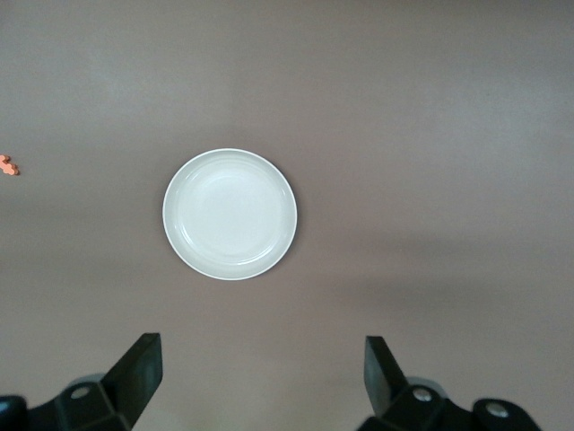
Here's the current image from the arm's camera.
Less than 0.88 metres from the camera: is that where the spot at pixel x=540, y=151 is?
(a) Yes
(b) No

a

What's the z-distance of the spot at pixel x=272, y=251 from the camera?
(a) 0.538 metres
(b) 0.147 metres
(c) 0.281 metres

a

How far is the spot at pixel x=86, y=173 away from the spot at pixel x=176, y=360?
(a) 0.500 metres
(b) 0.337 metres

b

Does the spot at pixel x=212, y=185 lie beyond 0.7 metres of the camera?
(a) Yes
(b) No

b

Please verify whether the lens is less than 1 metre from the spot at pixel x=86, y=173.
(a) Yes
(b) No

a

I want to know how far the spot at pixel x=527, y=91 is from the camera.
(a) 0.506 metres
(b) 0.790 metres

a

